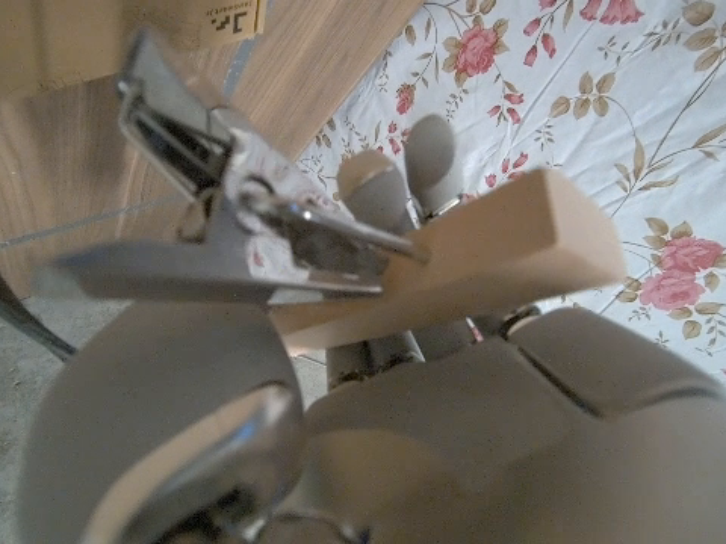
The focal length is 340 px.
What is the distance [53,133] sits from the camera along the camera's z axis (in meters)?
0.309

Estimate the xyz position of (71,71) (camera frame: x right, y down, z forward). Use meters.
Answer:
(-0.163, -0.103, 0.190)

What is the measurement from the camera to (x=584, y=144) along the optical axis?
0.441 meters

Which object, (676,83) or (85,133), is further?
(676,83)

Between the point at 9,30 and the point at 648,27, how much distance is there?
534mm

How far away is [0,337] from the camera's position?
544mm

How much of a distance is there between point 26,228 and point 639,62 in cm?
73.4

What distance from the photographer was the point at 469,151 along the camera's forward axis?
1.754 ft

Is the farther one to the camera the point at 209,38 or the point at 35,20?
the point at 209,38

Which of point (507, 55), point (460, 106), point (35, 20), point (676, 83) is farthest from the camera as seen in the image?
point (460, 106)

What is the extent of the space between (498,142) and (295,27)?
31.2cm

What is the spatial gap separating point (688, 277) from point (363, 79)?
1.784 ft

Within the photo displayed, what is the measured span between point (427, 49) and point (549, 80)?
18.2cm

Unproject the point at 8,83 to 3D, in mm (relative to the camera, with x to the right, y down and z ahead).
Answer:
(-183, -89, 175)

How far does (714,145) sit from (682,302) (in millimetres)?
180

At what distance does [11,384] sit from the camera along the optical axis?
0.531 meters

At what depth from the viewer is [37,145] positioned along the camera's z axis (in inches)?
12.19

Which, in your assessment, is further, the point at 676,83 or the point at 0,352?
the point at 0,352

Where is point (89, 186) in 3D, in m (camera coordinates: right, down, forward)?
(-0.328, -0.094, 0.405)

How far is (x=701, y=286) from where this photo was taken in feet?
1.380

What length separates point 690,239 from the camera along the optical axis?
1.348ft

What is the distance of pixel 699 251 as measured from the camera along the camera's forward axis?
41.0 cm

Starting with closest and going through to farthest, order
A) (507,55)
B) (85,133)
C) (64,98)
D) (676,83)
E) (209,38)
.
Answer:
(209,38) → (64,98) → (85,133) → (676,83) → (507,55)
